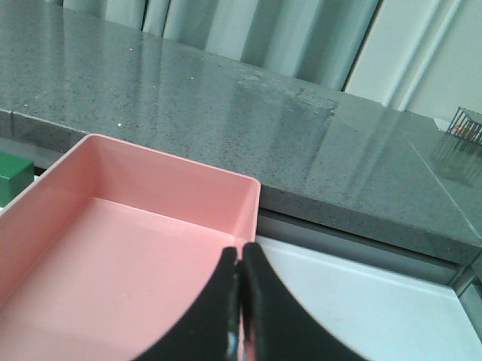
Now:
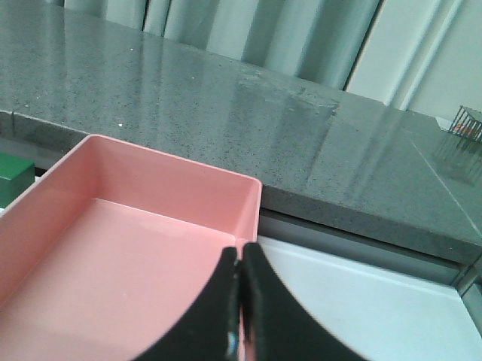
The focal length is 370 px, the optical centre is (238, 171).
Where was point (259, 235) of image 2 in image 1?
[258, 234]
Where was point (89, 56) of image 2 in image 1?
[88, 55]
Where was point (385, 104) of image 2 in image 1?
[384, 104]
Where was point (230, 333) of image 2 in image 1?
on the gripper
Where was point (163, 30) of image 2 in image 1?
[163, 30]
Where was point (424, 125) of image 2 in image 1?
[422, 126]
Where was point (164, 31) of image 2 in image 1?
[163, 31]
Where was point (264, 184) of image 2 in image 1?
[263, 184]
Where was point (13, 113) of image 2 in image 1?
[12, 112]
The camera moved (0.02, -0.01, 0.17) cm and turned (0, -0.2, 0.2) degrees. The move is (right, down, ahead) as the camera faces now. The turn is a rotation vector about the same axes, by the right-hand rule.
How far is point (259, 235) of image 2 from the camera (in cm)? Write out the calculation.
Same point in image 1: (258, 234)
Lens distortion: small
With the camera's turn undone = (258, 234) rotated by (0, 0.2, -0.2) degrees = (260, 234)
Shift in x = 260 − 259 = 1 px, too small to triangulate
Depth ≈ 57.6 cm
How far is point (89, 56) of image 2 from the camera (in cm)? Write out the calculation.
Same point in image 1: (88, 55)
Lens distortion: small
With the camera's turn undone = (88, 55) rotated by (0, 0.2, -0.2) degrees = (89, 56)
Shift in x = 89 − 89 = 0 px, too small to triangulate
Depth ≈ 76.6 cm
